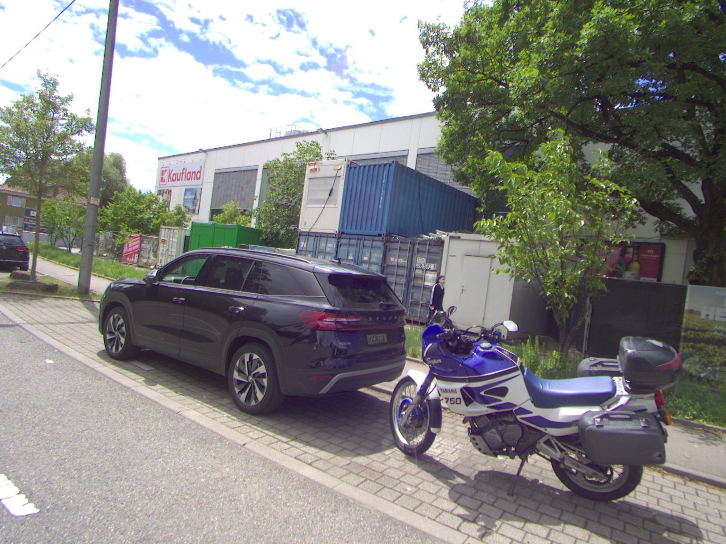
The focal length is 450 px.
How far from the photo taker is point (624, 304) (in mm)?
10014

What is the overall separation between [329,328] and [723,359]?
29.1ft

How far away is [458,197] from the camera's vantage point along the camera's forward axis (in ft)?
61.4

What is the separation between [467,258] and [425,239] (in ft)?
6.33

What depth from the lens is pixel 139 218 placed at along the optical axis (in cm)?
3927

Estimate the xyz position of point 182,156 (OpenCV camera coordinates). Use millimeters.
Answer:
(-19129, -11766, 48316)

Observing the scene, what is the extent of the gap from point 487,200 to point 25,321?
669 inches

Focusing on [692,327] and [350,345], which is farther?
[692,327]

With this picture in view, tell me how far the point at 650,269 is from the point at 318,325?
21325mm

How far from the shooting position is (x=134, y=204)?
3965 cm

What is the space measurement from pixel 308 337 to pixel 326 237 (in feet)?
44.7

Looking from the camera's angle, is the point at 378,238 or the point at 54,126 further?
the point at 378,238

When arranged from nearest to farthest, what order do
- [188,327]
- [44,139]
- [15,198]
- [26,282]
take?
[188,327]
[26,282]
[44,139]
[15,198]

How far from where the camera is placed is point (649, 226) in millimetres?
20769

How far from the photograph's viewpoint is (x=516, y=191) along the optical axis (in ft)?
21.8

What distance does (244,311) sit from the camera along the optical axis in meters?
4.74

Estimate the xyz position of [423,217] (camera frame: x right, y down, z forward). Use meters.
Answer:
(2.33, -2.01, 17.14)

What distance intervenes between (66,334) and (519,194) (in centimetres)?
772

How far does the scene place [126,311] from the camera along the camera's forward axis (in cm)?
614

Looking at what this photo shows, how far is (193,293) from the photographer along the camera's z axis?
5329mm

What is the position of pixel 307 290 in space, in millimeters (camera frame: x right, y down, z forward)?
(-550, 176, 4470)

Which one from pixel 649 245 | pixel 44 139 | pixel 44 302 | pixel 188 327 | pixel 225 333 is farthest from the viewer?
pixel 649 245

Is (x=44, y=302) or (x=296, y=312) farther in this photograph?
(x=44, y=302)
